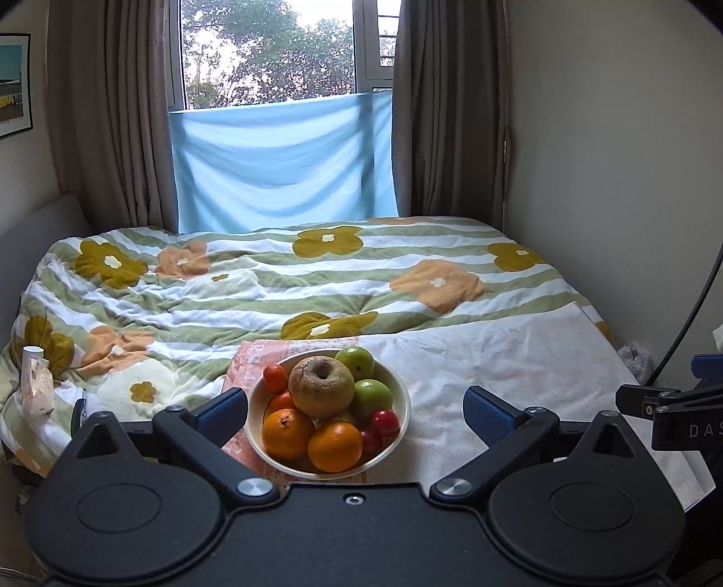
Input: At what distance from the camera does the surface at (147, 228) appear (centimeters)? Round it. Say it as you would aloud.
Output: One hundred thirty-four centimetres.
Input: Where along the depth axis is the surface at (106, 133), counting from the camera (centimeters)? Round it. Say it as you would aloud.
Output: One hundred four centimetres.
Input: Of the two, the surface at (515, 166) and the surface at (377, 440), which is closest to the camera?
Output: The surface at (377, 440).
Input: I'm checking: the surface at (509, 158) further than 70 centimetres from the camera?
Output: Yes.
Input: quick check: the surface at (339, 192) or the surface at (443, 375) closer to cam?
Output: The surface at (443, 375).
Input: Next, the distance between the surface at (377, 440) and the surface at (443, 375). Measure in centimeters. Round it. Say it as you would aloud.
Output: Fifteen centimetres.
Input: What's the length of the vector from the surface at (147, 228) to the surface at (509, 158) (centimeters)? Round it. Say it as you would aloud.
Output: One hundred seventy-four centimetres.
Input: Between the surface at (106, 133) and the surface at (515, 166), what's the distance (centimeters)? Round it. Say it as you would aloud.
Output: One hundred eighty-nine centimetres.
